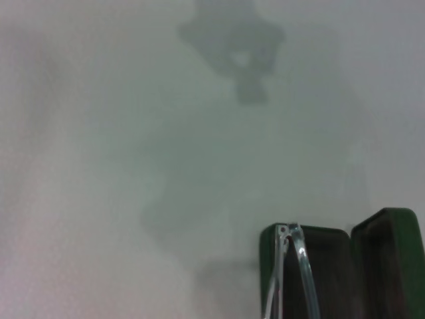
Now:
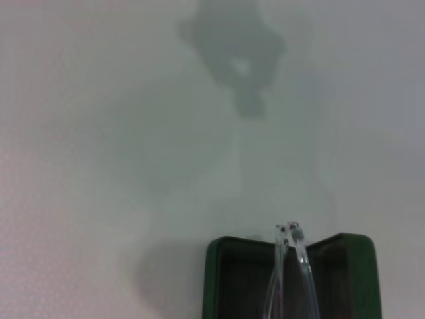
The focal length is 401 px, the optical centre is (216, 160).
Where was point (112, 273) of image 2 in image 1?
[179, 262]
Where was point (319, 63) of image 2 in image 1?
[349, 59]
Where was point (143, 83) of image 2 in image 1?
[189, 95]
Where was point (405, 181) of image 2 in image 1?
out of view
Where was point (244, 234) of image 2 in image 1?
[293, 222]
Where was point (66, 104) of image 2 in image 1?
[126, 120]
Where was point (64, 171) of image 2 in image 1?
[130, 177]
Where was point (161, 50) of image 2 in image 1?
[202, 64]
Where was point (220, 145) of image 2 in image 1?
[263, 144]
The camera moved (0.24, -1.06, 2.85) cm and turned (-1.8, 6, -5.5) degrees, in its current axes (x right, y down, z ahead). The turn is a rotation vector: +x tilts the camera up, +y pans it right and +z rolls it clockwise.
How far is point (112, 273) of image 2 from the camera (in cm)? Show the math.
Match in image 1: (179, 262)
Lens distortion: small
Without the rotation = (179, 262) rotated by (1.8, -6, 5.5) degrees = (127, 244)
Shift in y = 244 - 273 = -29 px
Pixels from centre = 244 - 160 = 84 px
Depth = (focal length · move down - pixels from centre · move ahead) / shift = (401 · (-1.06) - 84 · 2.85) / (-29) = (-425.06 - 239.4) / (-29) = -664.46 / (-29) = 22.9 cm
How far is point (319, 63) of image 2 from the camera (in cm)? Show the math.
Match in image 1: (349, 59)
Lens distortion: small
Without the rotation = (349, 59) rotated by (1.8, -6, 5.5) degrees = (314, 60)
Shift in x = 314 - 319 = -5 px, too small to triangulate
Depth ≈ 38.8 cm
